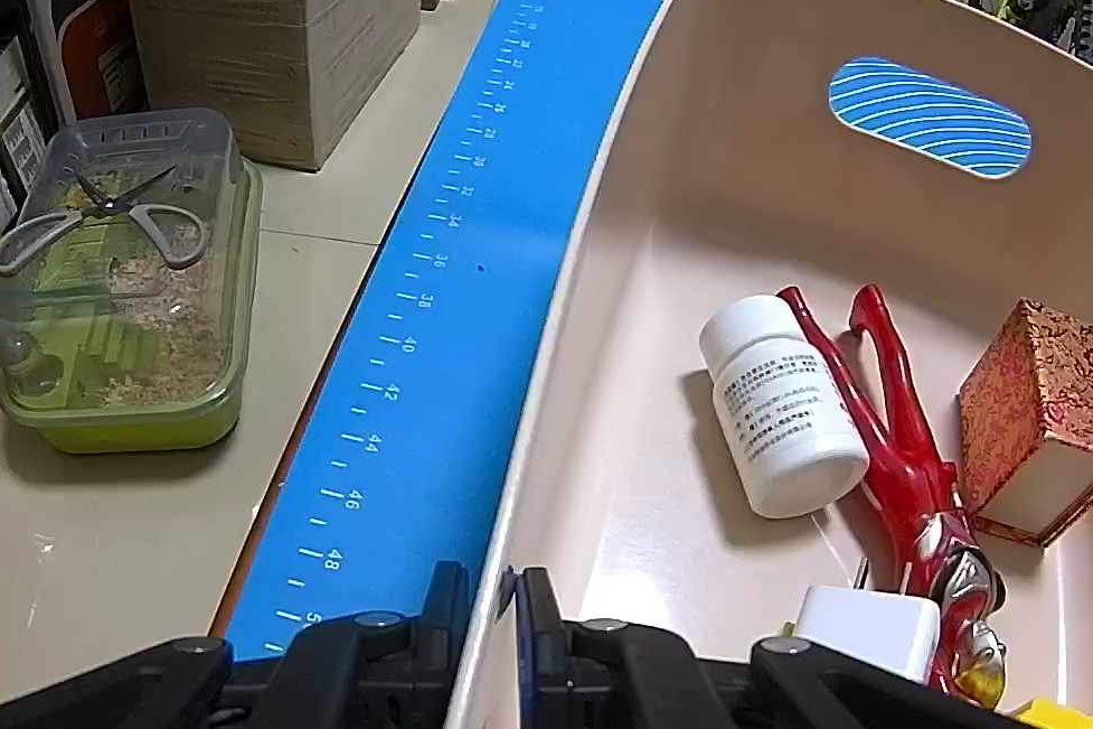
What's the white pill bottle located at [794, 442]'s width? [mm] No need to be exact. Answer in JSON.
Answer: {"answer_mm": 35}
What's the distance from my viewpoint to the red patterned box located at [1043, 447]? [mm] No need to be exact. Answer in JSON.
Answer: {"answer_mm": 204}
